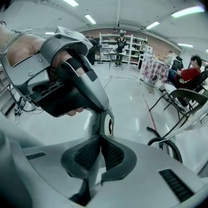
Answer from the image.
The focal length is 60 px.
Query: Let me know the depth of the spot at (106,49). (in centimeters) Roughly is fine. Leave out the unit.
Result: 285
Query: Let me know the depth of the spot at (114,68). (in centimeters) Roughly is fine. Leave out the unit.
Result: 232
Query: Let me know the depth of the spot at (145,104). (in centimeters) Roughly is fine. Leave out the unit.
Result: 92
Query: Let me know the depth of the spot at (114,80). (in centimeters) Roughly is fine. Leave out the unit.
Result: 148
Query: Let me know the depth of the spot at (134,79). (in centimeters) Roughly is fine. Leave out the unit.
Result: 158
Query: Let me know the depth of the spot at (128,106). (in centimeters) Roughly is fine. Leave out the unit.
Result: 89
